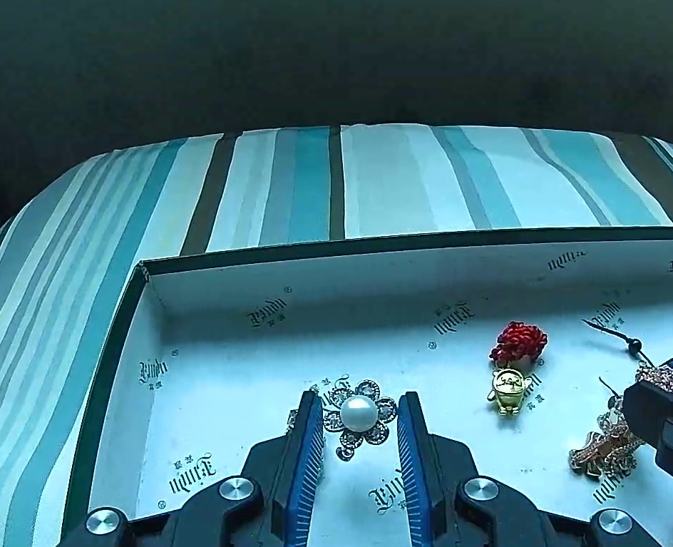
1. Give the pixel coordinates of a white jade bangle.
I don't see the white jade bangle anywhere in the frame.
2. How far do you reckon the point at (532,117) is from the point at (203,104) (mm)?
approximately 440 millimeters
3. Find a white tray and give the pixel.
(219,294)
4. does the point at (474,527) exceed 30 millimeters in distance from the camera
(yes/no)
yes
